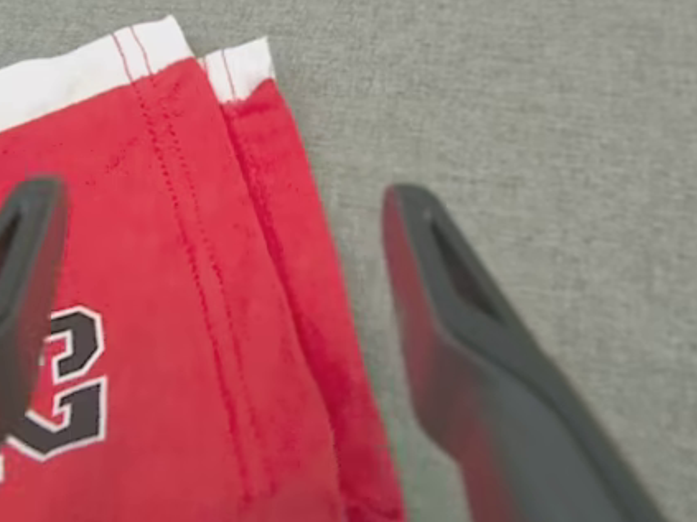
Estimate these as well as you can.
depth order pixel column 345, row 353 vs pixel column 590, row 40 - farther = Pixel column 590, row 40.
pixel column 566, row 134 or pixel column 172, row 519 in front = Pixel column 172, row 519.
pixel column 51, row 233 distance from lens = 3.7 inches.
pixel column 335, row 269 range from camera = 6.8 inches.
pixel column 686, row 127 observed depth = 7.6 inches.
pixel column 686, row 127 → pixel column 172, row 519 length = 5.5 inches.
